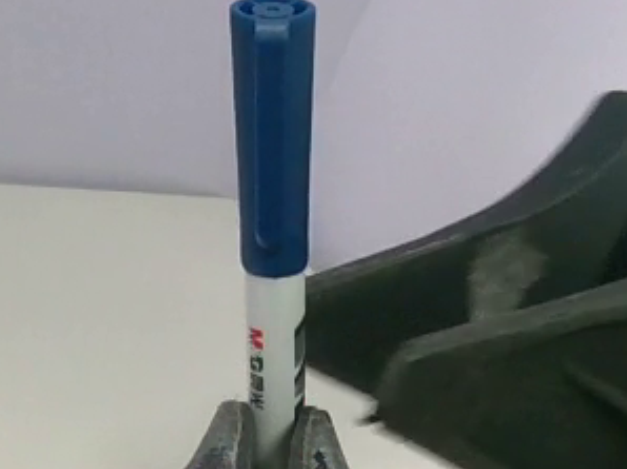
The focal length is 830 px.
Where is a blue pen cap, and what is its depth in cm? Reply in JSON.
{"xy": [270, 22], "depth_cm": 11.0}
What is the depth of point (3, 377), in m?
0.554
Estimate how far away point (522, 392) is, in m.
0.139
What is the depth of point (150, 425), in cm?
58.3
